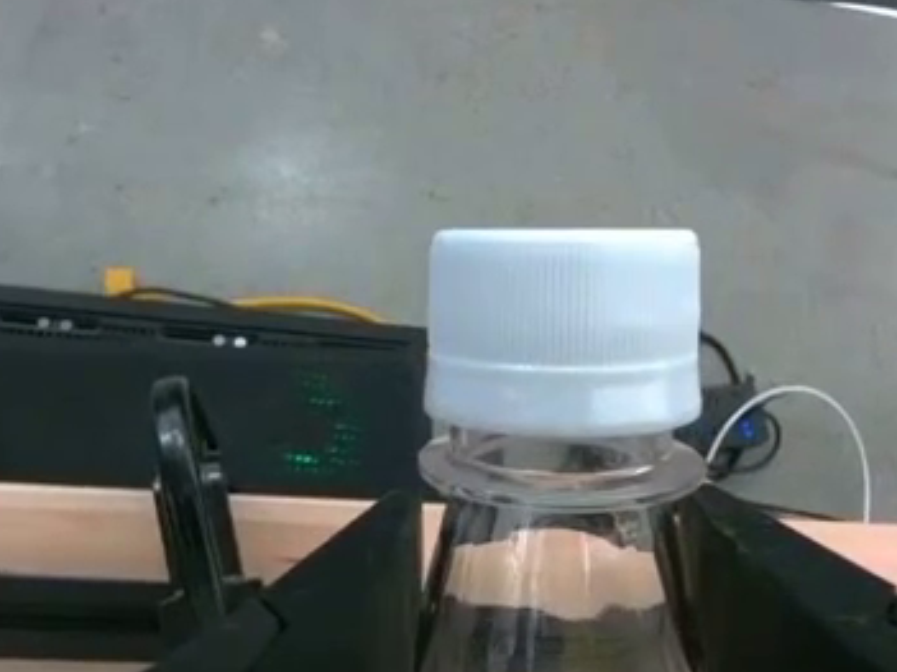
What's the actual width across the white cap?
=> 3.3cm, roughly.
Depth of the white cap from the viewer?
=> Close to 9.7cm.
